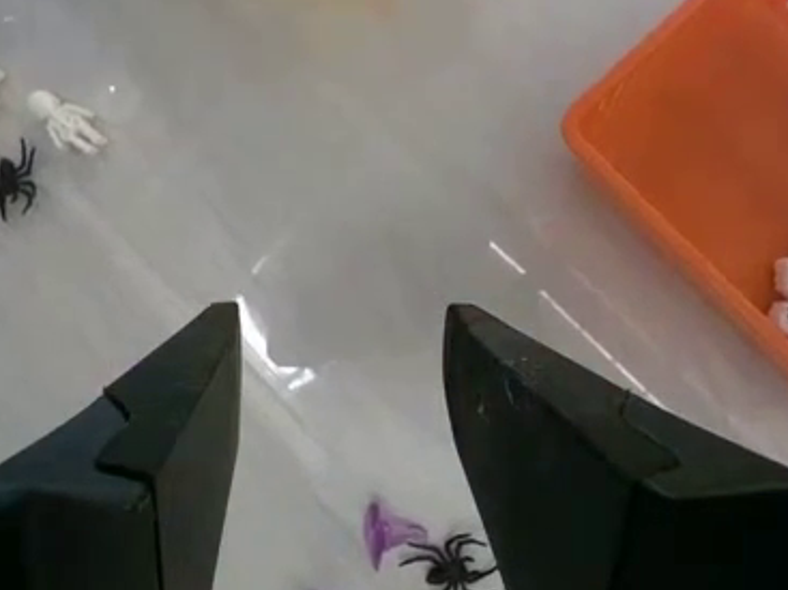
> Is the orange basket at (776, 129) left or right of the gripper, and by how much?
16.0cm right
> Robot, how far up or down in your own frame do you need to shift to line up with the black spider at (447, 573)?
15.5cm down
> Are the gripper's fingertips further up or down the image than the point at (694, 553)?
up
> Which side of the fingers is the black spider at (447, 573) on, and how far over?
4.6cm right
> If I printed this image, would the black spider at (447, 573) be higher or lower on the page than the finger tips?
lower
